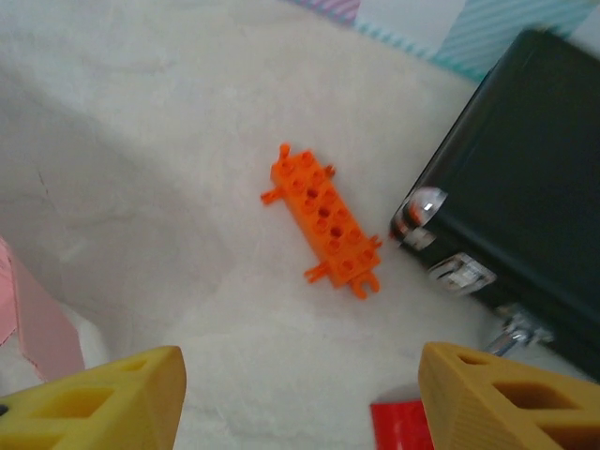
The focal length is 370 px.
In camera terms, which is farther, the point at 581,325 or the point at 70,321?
the point at 70,321

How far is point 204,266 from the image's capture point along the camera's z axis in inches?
9.63

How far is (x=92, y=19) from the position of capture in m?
0.312

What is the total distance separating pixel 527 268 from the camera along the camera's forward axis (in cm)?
20.0

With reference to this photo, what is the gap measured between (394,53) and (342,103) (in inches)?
3.25

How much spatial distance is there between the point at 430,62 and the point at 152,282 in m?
0.309

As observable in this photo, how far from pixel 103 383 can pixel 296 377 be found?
6.73 inches

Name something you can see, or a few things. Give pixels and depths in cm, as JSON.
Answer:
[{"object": "studded brick", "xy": [324, 219], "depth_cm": 24.4}, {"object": "black case", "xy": [525, 187], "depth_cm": 21.9}]

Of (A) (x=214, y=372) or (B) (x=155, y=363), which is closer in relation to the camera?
(B) (x=155, y=363)

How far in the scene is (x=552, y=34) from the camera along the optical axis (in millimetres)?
275

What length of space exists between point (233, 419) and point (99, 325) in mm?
99

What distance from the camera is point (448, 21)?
12.63 inches

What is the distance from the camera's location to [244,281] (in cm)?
24.4

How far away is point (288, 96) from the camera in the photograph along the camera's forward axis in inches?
12.07

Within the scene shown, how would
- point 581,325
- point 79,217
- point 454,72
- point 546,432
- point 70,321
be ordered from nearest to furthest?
point 546,432
point 581,325
point 70,321
point 79,217
point 454,72

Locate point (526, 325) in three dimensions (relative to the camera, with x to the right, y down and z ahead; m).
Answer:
(0.141, 0.061, 0.223)

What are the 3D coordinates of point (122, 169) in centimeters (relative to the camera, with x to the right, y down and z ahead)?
(-12.5, -4.1, 26.4)

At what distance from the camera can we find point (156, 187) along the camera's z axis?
261 mm
